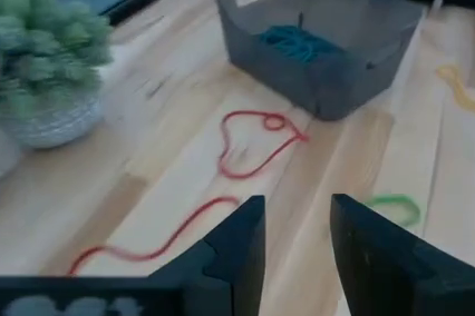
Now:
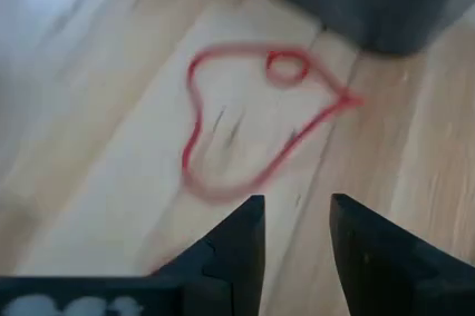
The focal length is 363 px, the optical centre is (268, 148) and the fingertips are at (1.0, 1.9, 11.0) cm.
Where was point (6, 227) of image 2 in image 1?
[129, 187]
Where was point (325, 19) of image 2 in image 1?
[295, 101]
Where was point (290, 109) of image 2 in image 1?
[274, 140]
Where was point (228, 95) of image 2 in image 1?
[243, 134]
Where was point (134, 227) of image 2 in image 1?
[194, 188]
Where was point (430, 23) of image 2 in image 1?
[344, 105]
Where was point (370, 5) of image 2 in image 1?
[316, 94]
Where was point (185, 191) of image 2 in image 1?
[220, 174]
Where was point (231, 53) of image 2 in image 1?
[246, 114]
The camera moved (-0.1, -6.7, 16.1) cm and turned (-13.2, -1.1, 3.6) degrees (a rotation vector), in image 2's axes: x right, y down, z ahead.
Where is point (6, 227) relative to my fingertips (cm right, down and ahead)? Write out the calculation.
Match in image 1: (129, 187)
Lens distortion: small
Without the rotation = (129, 187) rotated by (13.2, 1.1, -3.6) degrees = (137, 111)
Shift in x = 137 − 6 = 131 px
Pixels from centre = 137 − 268 = -131 px
Depth = (focal length × move right − pixels from centre × move ahead) ÷ shift = (363 × (-0.1) − (-131) × 16.1) ÷ 131 = (-36.3 − (-2109.1)) ÷ 131 = 2072.8 ÷ 131 = 15.8 cm
Right of the camera ≈ -11.6 cm
Down from the camera ≈ 3.5 cm
From the fingertips = (right, down, depth) − fingertips = (-11.6, 3.5, 15.8) − (1.0, 1.9, 11.0) = (-12.6, 1.6, 4.8) cm
Would the fingertips close on that exact spot? no
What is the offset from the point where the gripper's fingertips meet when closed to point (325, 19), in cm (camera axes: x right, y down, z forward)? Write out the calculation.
Match in image 1: (295, 101)
Lens distortion: small
Without the rotation = (295, 101) rotated by (13.2, 1.1, -3.6) degrees = (298, 10)
Shift in x = 298 − 325 = -27 px
Pixels from centre = 298 − 268 = 30 px
Depth = (focal length × move right − pixels from centre × move ahead) ÷ shift = (363 × (-0.1) − 30 × 16.1) ÷ (-27) = (-36.3 − 483) ÷ (-27) = -519.3 ÷ (-27) = 19.2 cm
Right of the camera = (x − centre x) × depth ÷ focal length = (325 − 268) × 19.2 ÷ 363 = 3.0 cm
Down from the camera = (y − centre y) × depth ÷ focal length = (19 − 148) × 19.2 ÷ 363 = -6.8 cm
From the fingertips = (right, down, depth) − fingertips = (3.0, -6.8, 19.2) − (1.0, 1.9, 11.0) = (2.0, -8.7, 8.2) cm
Would the fingertips close on that exact spot? no
